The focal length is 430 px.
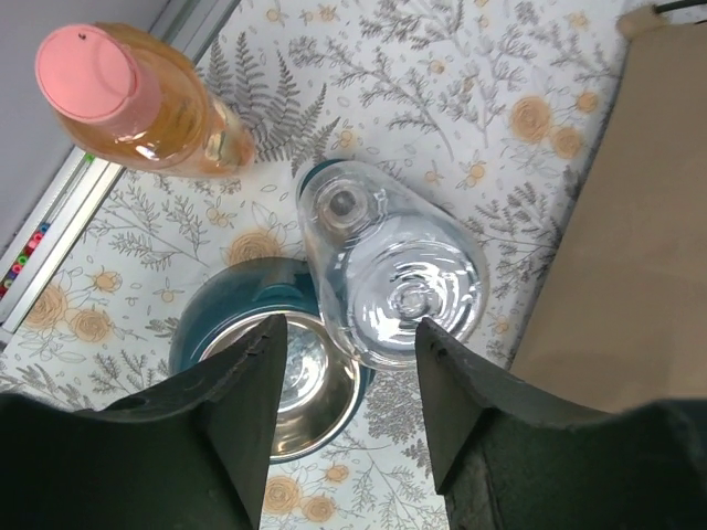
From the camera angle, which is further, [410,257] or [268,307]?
[268,307]

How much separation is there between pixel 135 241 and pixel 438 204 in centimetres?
25.0

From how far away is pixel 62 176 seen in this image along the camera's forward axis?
1.096ft

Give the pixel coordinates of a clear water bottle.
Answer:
(387,266)

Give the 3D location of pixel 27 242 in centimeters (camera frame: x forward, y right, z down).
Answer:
(34.4, -26.5, -2.2)

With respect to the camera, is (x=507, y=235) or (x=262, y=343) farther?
(x=507, y=235)

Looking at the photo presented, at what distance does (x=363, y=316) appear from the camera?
0.209 m

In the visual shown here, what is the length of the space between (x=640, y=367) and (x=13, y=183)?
1.491 feet

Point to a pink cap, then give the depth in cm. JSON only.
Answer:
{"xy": [145, 105], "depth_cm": 15.2}

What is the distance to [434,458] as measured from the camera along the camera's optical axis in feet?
0.362

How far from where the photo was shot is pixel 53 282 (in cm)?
33.5

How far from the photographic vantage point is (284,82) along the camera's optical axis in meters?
0.338

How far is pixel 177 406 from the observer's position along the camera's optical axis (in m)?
0.071

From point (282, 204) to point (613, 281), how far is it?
26.1cm

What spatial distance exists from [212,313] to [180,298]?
7.2 centimetres

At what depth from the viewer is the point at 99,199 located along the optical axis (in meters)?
0.331

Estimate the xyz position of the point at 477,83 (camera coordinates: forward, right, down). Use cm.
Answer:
(36.1, 10.4, -15.7)

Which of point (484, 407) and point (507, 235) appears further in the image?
point (507, 235)

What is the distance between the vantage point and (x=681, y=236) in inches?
11.26
